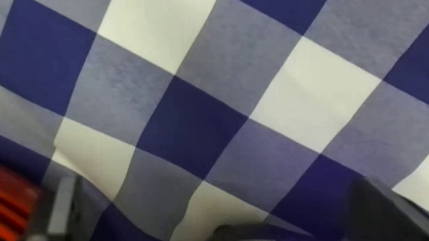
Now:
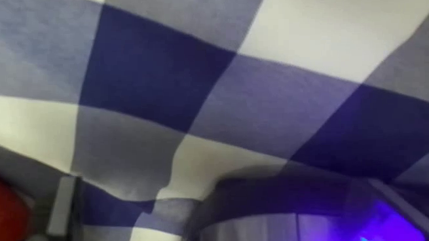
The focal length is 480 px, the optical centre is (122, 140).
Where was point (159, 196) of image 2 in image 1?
[173, 235]
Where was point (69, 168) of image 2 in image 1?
[113, 198]
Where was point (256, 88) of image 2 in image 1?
[256, 147]
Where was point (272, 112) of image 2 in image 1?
[264, 168]
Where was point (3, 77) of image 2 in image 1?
[93, 116]
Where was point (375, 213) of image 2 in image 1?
on the gripper
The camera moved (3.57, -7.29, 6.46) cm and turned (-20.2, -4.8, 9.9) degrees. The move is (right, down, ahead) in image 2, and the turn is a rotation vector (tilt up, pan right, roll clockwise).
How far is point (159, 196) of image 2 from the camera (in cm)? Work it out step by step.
Match in image 1: (173, 235)
Lens distortion: small
Corrected for the turn = (173, 235) rotated by (20.2, 4.8, -9.9) degrees = (215, 51)
Disparity in y = 51 − 196 = -145 px
Pixels from centre = 51 − 140 = -89 px
Depth = (focal length × move down − pixels from centre × move ahead) / disparity = (480 × (-7.29) − (-89) × 6.46) / (-145) = (-3499.2 − (-574.94)) / (-145) = -2924.26 / (-145) = 20.2 cm
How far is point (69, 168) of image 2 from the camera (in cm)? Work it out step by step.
Match in image 1: (113, 198)
Lens distortion: small
Corrected for the turn = (113, 198) rotated by (20.2, 4.8, -9.9) degrees = (149, 24)
Disparity in y = 24 − 168 = -144 px
Pixels from centre = 24 − 140 = -116 px
Depth = (focal length × move down − pixels from centre × move ahead) / disparity = (480 × (-7.29) − (-116) × 6.46) / (-144) = (-3499.2 − (-749.36)) / (-144) = -2749.84 / (-144) = 19.1 cm
